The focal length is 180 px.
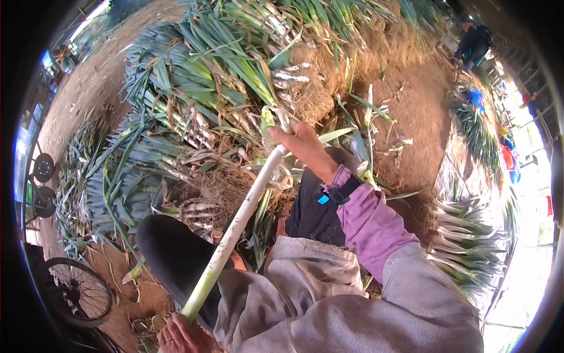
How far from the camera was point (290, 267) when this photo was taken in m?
0.361

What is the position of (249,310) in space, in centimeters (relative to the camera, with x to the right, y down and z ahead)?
(-7.7, 24.3, 27.5)

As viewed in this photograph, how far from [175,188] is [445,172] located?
156.7 centimetres

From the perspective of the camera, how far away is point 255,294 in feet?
1.010

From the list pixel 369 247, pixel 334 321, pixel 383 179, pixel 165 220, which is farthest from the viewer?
pixel 383 179

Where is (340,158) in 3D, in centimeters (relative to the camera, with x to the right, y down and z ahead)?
(11.6, -5.6, 40.9)

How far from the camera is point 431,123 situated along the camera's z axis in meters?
1.017

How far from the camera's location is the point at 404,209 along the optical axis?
77.5 centimetres

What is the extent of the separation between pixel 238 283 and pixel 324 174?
1.012 feet

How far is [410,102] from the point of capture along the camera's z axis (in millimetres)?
1020

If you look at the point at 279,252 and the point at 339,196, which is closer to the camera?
the point at 339,196

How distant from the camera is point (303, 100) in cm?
62.2

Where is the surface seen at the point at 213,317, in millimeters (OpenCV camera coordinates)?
(-172, 300, 292)

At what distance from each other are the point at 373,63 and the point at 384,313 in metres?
1.388

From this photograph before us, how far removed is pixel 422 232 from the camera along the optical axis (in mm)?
671

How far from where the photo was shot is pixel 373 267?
31.0 centimetres

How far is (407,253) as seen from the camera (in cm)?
23.0

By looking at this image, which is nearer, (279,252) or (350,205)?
(350,205)

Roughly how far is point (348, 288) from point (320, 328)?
18.3 cm

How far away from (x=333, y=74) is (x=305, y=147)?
693 millimetres

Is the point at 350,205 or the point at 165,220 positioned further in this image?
the point at 165,220

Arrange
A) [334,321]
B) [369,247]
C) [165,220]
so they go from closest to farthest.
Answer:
[334,321], [369,247], [165,220]

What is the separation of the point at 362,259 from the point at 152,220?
1.566 ft
